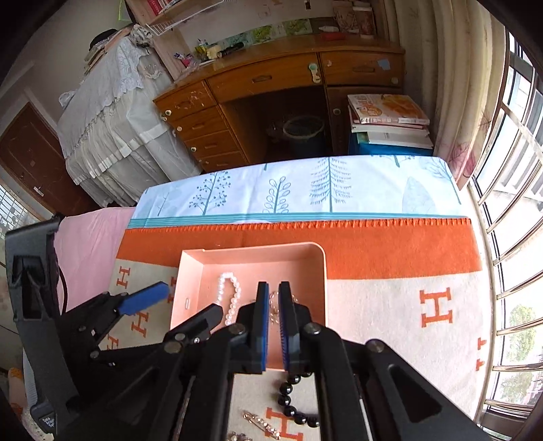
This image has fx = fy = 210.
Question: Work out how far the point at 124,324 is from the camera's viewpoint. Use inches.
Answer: Approx. 11 inches.

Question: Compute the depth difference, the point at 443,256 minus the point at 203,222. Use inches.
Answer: Approx. -6 inches.

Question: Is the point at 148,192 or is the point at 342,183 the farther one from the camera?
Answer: The point at 148,192.

